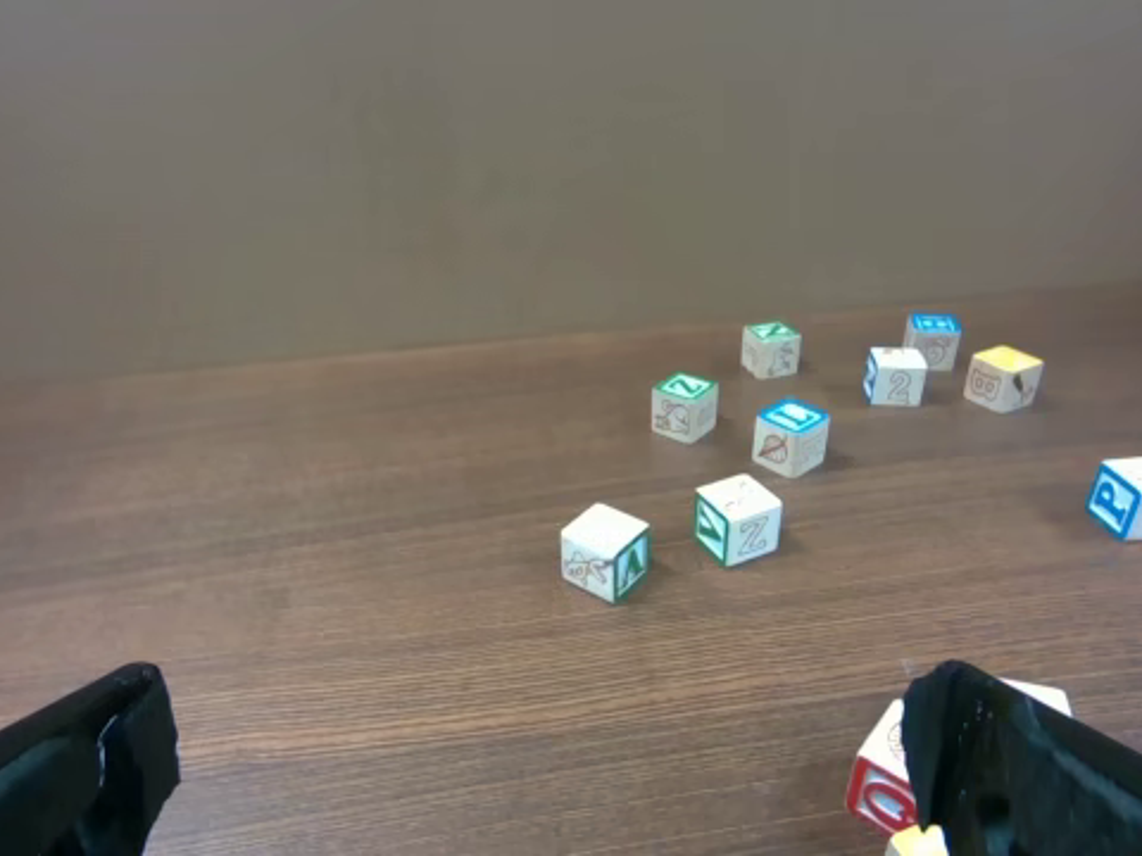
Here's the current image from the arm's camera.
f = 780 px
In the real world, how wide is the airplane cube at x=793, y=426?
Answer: 0.041 m
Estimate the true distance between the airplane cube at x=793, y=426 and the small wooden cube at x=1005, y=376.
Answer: 0.157 m
